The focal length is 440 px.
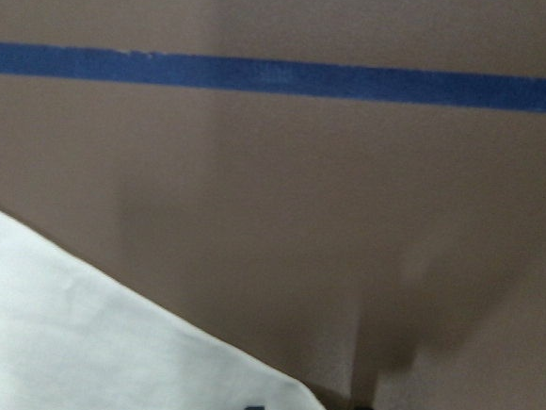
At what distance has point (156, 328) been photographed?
15.9 cm

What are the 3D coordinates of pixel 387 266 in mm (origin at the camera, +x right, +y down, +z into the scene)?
(39, 21, 150)

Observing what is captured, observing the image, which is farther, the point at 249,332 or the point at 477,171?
the point at 249,332

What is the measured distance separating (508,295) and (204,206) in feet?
0.355

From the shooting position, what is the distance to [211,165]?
0.146 meters

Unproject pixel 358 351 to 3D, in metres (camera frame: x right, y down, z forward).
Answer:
(0.031, 0.053, 0.158)

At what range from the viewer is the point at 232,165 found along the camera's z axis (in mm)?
145

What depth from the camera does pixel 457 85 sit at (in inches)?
5.23

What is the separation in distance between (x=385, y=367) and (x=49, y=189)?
0.136 m

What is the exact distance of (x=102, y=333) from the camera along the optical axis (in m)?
0.161

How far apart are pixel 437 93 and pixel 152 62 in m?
0.090

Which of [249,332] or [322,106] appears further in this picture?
[249,332]

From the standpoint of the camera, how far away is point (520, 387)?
0.157m

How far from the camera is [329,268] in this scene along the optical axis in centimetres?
15.2

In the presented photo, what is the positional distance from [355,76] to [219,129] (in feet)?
0.152

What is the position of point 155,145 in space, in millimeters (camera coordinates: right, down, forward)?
(-39, -20, 145)

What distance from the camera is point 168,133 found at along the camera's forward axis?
5.67 inches

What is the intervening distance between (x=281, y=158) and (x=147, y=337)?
82 mm

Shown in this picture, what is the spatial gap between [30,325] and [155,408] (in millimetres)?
56

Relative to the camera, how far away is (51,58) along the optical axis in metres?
0.141
